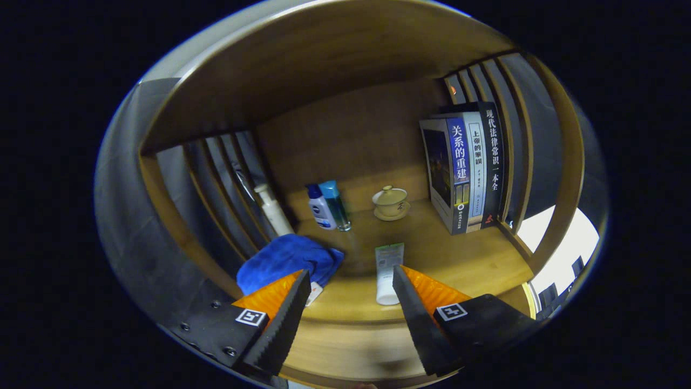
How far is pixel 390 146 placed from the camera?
0.429m

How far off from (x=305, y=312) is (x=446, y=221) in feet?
1.150

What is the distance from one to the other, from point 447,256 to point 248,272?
0.383 meters

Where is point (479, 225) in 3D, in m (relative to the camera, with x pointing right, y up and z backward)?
(0.269, -0.056, -0.292)

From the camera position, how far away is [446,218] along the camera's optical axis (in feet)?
1.133

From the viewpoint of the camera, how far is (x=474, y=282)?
0.651ft

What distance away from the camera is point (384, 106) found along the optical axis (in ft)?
1.243

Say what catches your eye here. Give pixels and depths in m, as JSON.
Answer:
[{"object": "countertop", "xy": [465, 265], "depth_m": 0.238}]

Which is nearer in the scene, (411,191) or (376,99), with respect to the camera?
(376,99)

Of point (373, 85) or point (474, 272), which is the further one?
point (373, 85)

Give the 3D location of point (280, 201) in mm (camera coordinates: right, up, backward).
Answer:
(-226, 1, -549)

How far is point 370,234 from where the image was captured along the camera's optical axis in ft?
1.351

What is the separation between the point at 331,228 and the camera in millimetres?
473

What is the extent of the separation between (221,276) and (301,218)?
35.7 cm

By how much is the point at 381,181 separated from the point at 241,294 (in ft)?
1.578

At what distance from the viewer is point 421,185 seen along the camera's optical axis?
472 mm

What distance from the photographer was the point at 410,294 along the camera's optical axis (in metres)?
0.096

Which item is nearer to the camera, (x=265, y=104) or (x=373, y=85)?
(x=265, y=104)
